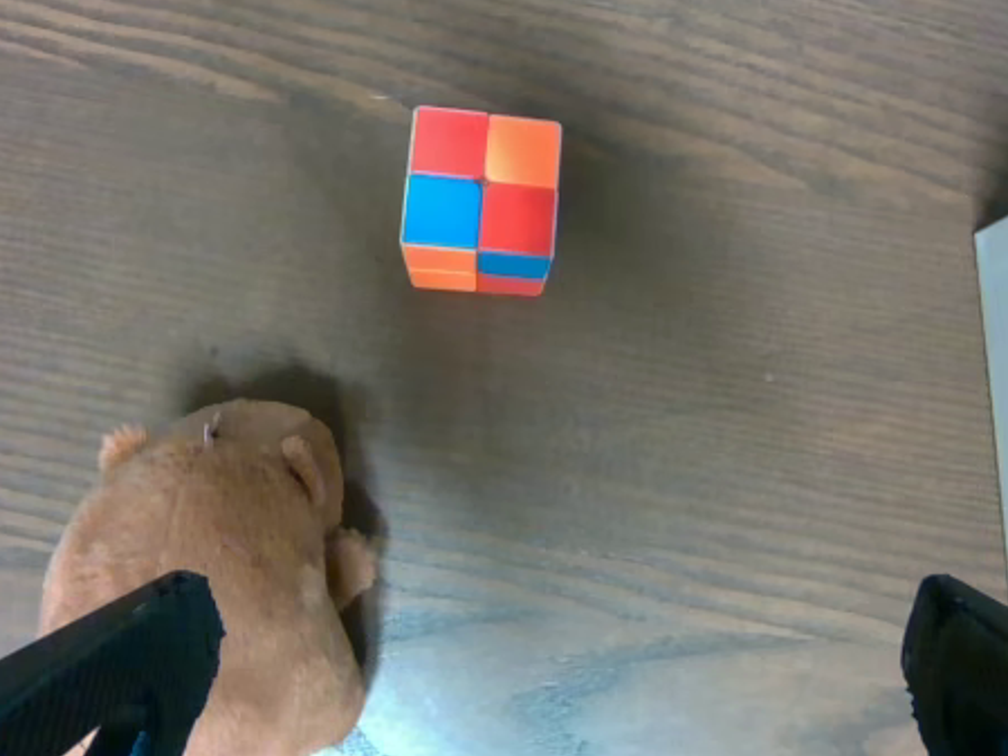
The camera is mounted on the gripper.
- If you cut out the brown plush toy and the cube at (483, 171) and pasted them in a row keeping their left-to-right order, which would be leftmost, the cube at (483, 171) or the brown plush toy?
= the brown plush toy
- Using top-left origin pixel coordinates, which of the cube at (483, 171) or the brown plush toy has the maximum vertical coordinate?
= the brown plush toy
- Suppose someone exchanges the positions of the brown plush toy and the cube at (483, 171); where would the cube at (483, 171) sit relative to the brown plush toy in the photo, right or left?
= left
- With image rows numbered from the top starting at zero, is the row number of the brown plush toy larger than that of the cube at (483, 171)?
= yes
